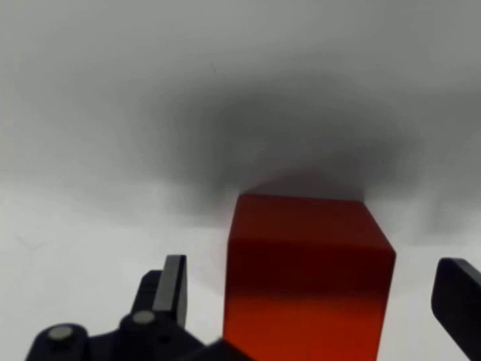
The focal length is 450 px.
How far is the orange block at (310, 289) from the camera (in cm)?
13.5
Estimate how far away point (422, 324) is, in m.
0.194
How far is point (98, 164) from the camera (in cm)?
18.4
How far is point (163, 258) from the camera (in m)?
0.195
